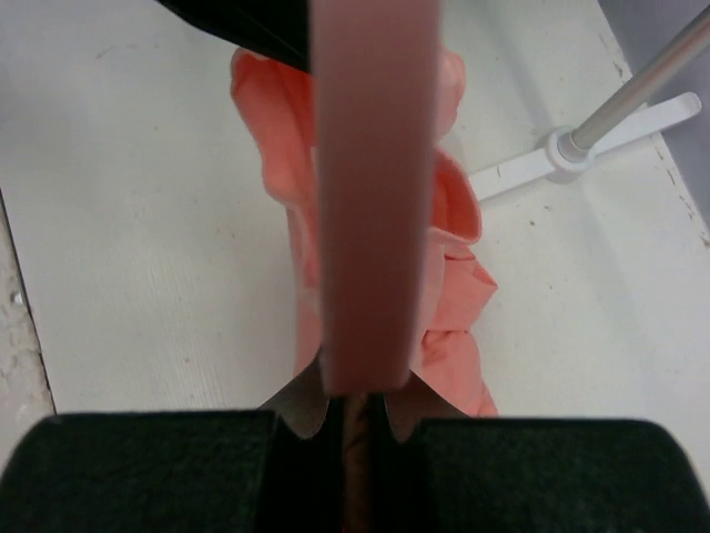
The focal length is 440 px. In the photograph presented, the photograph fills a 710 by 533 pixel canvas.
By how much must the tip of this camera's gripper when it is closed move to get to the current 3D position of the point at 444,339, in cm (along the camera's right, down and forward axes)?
(7.5, 4.3, 25.3)

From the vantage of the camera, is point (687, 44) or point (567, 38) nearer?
point (687, 44)

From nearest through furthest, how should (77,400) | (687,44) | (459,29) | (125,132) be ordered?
(687,44), (77,400), (125,132), (459,29)

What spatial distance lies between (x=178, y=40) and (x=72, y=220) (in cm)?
21.4

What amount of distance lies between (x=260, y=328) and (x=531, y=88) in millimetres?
406

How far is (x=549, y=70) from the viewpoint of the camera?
51.1 centimetres

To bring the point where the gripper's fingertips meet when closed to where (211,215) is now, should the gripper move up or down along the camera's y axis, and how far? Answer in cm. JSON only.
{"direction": "up", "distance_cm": 7.3}

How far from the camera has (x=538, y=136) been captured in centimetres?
49.2

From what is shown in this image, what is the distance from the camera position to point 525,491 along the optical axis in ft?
0.10

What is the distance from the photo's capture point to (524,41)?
51.4 centimetres

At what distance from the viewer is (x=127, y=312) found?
0.39m

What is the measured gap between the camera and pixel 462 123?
48.0 centimetres

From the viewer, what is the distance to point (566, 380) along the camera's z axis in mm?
443

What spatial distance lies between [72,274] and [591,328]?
0.51 metres

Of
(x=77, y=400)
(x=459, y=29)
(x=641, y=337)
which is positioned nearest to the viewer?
(x=77, y=400)

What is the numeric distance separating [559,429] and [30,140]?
0.52 m

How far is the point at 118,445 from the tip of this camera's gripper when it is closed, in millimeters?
118

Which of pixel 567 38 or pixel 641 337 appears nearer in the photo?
pixel 641 337

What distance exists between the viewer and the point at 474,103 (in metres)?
0.49

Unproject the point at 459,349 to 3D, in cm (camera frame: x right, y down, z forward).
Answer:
(8.9, 7.0, 40.7)

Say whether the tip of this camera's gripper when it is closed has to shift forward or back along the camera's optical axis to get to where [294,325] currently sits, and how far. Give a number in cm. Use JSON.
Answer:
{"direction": "forward", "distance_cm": 26.4}

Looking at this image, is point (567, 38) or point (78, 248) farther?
point (567, 38)

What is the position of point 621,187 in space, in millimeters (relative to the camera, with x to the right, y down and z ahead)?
(296, -99, 496)

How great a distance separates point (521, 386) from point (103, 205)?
0.44m

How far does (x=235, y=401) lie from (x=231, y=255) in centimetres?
13.5

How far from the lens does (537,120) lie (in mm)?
495

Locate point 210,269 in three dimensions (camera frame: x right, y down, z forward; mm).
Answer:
(-145, -4, 412)
